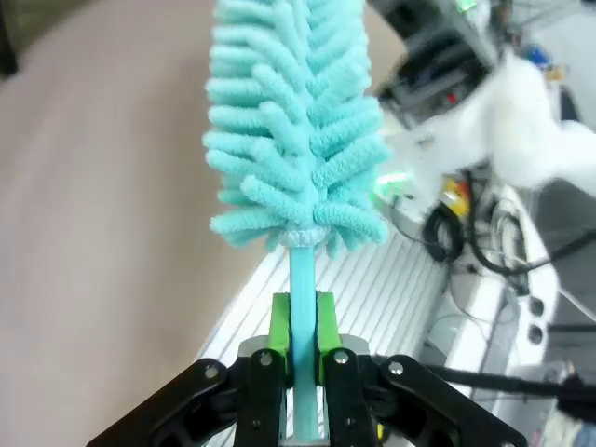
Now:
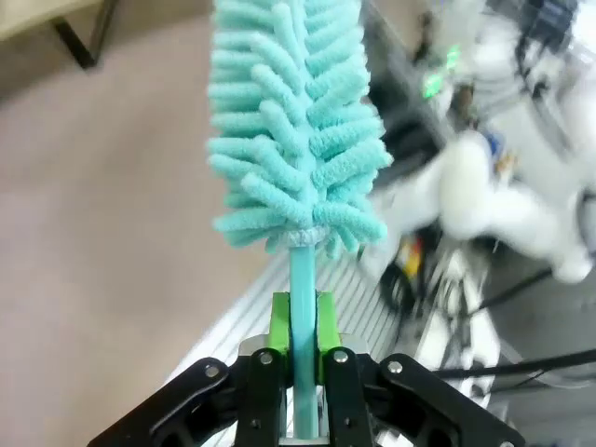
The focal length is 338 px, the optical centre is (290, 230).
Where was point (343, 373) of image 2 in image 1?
on the gripper
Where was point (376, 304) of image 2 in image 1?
[418, 256]
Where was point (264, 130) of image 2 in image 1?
moved
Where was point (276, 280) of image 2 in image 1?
[285, 265]
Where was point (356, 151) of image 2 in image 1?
moved
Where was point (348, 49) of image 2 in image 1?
moved
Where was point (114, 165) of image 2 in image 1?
[44, 169]
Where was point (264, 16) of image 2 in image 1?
moved
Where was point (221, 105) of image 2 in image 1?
moved
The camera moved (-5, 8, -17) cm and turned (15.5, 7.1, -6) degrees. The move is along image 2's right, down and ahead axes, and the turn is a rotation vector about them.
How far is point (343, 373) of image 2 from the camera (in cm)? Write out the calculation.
In image 1: it moves with the camera, so can't triangulate
Estimated depth ≈ 10.0 cm
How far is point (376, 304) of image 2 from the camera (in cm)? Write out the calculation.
In image 1: (418, 256)
Lens distortion: too large to triangulate
Estimated depth ≈ 88.4 cm
